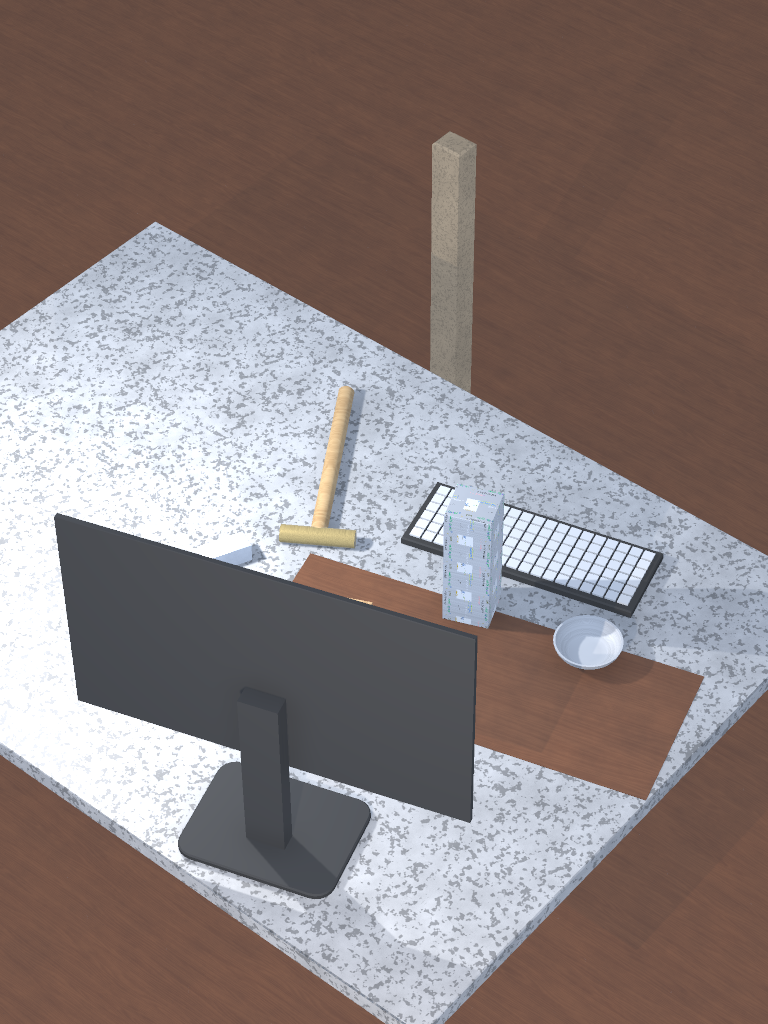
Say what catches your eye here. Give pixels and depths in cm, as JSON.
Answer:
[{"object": "hammer", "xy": [327, 487], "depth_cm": 390.3}, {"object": "bowl", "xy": [588, 642], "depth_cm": 370.9}]

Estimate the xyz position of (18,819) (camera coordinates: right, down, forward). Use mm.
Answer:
(-638, 536, 4616)

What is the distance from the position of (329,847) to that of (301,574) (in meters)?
0.505

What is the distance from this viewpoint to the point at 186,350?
13.652 ft

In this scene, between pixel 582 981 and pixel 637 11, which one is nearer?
pixel 582 981

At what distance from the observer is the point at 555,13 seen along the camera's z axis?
250.30 inches

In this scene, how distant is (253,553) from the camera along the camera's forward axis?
3.843 metres

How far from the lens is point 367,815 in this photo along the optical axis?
348.5 cm

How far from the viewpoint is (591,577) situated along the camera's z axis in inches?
148.88

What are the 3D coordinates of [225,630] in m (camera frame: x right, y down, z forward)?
(-0.193, 0.145, 3.228)

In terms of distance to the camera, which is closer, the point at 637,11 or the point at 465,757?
the point at 465,757

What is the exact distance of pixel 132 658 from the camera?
3.339 m

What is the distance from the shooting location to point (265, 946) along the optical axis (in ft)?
14.505

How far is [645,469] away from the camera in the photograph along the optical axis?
17.168ft

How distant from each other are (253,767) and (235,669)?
0.151 meters

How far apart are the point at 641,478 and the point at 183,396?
1399mm

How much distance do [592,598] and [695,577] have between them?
0.531 feet
